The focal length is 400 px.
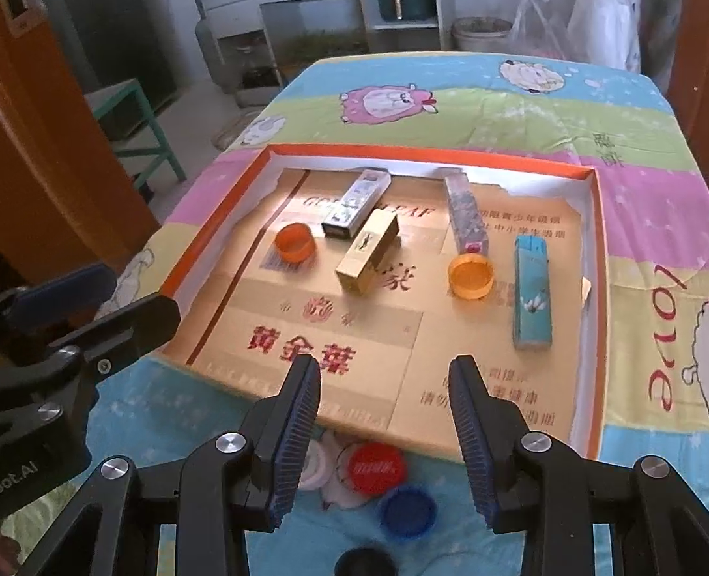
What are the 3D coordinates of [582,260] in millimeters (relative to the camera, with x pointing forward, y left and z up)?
(247, -157, 17)

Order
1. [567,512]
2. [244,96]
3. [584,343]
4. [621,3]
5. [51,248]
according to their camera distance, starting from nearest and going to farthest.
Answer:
[567,512] → [584,343] → [51,248] → [621,3] → [244,96]

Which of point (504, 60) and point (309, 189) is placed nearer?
point (309, 189)

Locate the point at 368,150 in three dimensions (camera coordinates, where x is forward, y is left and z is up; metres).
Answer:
(0.334, -0.011, 0.118)

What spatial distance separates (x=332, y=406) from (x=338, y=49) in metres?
1.866

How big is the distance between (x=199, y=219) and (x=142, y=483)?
13.11 inches

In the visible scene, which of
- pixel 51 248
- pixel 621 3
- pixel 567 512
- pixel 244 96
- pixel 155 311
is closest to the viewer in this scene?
pixel 567 512

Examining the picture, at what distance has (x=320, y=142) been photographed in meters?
0.414

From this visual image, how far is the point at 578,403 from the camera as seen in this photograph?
0.643 ft

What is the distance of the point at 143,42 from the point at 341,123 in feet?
8.513

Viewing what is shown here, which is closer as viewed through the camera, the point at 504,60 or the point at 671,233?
the point at 671,233

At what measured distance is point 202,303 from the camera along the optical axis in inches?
11.90

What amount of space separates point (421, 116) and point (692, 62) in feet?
2.470

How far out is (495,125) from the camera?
0.371m

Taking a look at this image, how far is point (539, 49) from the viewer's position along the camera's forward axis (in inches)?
38.90

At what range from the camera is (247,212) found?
0.354 meters

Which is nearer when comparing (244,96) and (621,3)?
(621,3)

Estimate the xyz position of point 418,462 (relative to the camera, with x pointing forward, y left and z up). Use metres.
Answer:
(0.201, -0.033, -0.094)

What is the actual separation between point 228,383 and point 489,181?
25.1 centimetres

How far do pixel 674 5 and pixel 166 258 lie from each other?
5.390ft

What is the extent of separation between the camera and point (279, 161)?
0.380 meters

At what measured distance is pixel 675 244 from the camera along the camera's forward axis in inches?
9.53

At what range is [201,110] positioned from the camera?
215.7 centimetres
